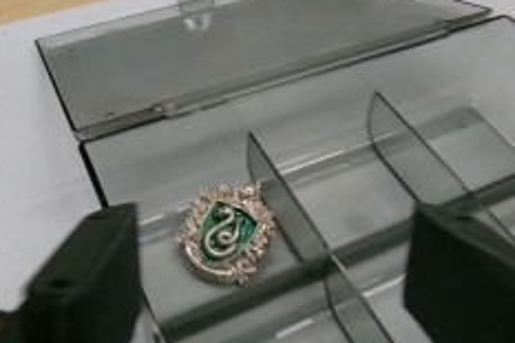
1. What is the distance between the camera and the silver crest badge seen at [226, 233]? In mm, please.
177 millimetres
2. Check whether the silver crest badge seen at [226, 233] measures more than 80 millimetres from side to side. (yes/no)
No
